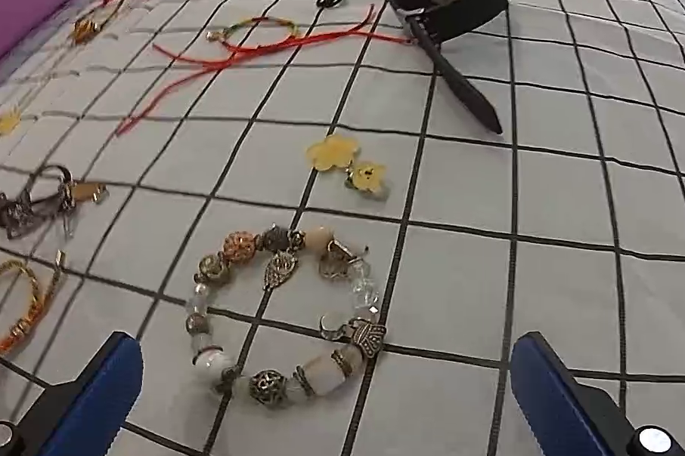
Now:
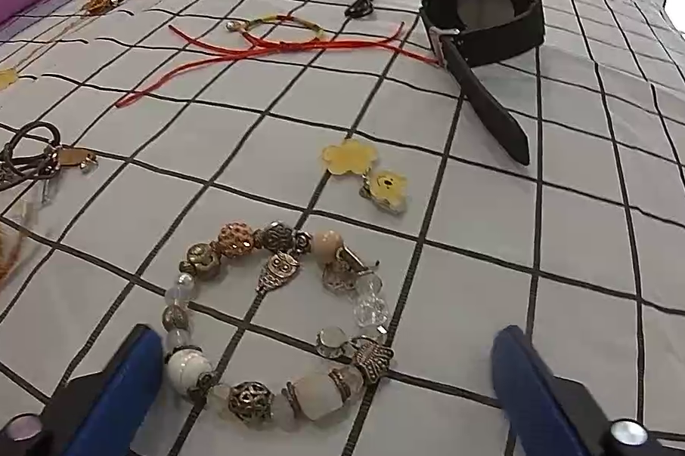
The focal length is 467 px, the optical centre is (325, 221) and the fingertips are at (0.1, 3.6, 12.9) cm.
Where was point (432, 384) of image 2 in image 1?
[423, 352]
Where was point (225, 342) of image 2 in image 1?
[242, 339]
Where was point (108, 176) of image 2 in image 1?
[120, 204]
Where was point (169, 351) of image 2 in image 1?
[193, 354]
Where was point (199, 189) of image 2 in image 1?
[202, 203]
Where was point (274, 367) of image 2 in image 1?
[285, 354]
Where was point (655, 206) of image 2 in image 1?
[632, 154]
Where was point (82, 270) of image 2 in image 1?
[111, 295]
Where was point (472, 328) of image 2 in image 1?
[457, 297]
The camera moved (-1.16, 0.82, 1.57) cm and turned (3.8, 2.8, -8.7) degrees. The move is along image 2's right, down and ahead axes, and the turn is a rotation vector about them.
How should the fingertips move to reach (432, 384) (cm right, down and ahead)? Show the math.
Same point in image 1: (423, 352)
Lens distortion: small
Corrected for the turn = (423, 352) rotated by (-3.8, -2.8, 8.7) degrees = (378, 397)
Parallax in x = 378 - 432 = -54 px
Pixels from centre = 378 - 325 = 53 px
Depth = (focal length * move right - pixels from centre * move ahead) / parallax = (467 * (-1.16) - 53 * 1.57) / (-54) = (-541.72 - 83.21) / (-54) = -624.93 / (-54) = 11.6 cm
Right of the camera ≈ 2.8 cm
Down from the camera ≈ 4.3 cm
From the fingertips = (right, down, depth) - fingertips = (2.8, 4.3, 11.6) - (0.1, 3.6, 12.9) = (2.7, 0.7, -1.3) cm
Would the fingertips close on that exact spot? maybe
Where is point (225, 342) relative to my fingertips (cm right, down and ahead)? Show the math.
Same point in image 1: (242, 339)
Lens distortion: small
Corrected for the turn = (242, 339) rotated by (-3.8, -2.8, 8.7) degrees = (197, 358)
Parallax in x = 197 - 225 = -28 px
Pixels from centre = 197 - 325 = -128 px
Depth = (focal length * move right - pixels from centre * move ahead) / parallax = (467 * (-1.16) - (-128) * 1.57) / (-28) = (-541.72 - (-200.96)) / (-28) = -340.76 / (-28) = 12.2 cm
Right of the camera ≈ -2.7 cm
Down from the camera ≈ 3.3 cm
From the fingertips = (right, down, depth) - fingertips = (-2.7, 3.3, 12.2) - (0.1, 3.6, 12.9) = (-2.8, -0.3, -0.7) cm
Would the fingertips close on that exact spot? maybe
